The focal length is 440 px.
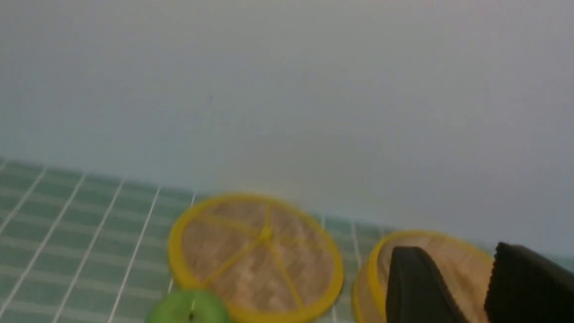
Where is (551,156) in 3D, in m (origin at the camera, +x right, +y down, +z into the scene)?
(0.362, -0.007, 0.611)

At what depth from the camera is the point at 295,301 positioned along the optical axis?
0.49 m

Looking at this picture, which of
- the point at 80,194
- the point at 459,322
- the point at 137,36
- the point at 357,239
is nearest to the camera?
the point at 459,322

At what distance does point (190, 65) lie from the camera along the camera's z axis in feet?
1.76

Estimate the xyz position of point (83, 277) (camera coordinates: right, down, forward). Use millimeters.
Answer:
(-214, 122, 469)

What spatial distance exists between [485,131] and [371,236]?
8.41 inches

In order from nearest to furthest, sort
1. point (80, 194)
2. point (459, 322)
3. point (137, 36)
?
point (459, 322), point (137, 36), point (80, 194)

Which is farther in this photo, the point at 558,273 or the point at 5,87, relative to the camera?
the point at 5,87

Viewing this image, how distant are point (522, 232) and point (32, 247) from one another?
0.67 m

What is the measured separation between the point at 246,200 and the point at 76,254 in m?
0.21

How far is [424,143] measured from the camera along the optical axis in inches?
23.60

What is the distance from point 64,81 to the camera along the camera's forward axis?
21.58 inches

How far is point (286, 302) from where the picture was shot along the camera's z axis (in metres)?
0.48

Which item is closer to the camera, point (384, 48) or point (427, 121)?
point (384, 48)

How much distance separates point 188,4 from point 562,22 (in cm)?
42.7

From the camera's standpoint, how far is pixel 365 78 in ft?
1.79

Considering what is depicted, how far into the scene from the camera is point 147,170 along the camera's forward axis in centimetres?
62.5

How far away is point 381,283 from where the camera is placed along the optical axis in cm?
50.4

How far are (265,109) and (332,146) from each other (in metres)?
0.10

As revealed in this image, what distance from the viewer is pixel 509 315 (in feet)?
0.36

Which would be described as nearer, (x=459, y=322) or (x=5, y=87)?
(x=459, y=322)

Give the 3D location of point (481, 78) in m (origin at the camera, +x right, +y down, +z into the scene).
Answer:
(0.238, -0.101, 0.548)

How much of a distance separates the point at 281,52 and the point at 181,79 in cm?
12.7
